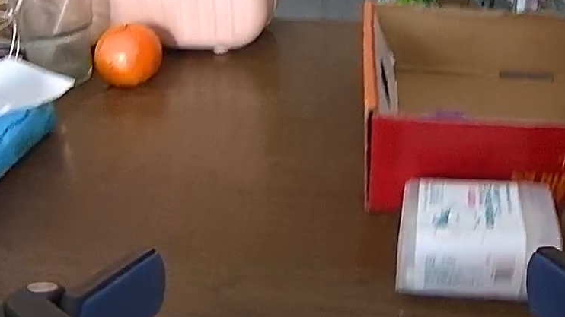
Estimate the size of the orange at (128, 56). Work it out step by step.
True span ≈ 5.7 cm
Edges: (128, 24), (128, 87)
Apparent span = 87 - 24 = 63 px
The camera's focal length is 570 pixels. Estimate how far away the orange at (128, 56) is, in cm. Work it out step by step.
Distance from the camera = focal length · true span / apparent span = 570 · 5.7 / 63 = 51.6 cm
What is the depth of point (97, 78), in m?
0.518
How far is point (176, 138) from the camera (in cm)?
42.8
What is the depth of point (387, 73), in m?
0.470
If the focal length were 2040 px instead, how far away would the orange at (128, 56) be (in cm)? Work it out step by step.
Distance from the camera = focal length · true span / apparent span = 2040 · 5.7 / 63 = 184.6 cm
